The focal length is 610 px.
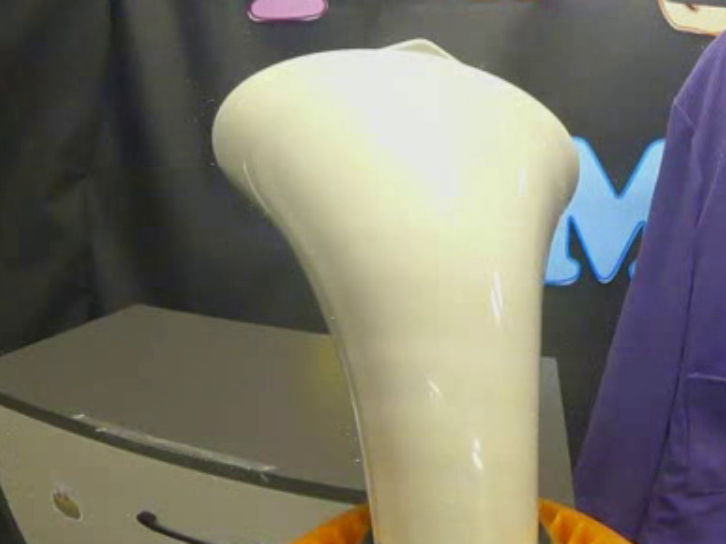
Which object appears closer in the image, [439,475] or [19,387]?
[439,475]

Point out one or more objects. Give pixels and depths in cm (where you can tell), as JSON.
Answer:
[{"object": "low grey cabinet", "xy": [139, 475], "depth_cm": 43.9}, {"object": "cream steamer", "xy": [421, 287]}, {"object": "curved black drawer handle", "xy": [199, 539], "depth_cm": 43.5}]

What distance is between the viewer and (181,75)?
44.03 inches

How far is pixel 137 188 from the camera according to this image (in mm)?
1138

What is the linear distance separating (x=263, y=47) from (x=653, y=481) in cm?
107.4

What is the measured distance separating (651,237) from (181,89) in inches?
36.98

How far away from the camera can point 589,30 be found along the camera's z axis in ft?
3.355

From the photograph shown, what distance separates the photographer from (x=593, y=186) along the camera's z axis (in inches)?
41.14

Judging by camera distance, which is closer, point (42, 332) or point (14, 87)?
point (14, 87)

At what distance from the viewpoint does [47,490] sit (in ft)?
1.589

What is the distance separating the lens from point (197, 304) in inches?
46.03

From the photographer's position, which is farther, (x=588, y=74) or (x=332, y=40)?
(x=332, y=40)

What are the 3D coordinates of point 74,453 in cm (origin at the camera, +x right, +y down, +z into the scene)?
(-24.7, 17.5, 45.8)

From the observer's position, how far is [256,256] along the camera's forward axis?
1162 millimetres

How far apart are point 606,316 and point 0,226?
1115 mm

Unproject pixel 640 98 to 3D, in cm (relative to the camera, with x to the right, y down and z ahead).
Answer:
(50.4, -36.6, 100.4)

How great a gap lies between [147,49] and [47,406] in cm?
90.0

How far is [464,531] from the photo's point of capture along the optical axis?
0.346ft
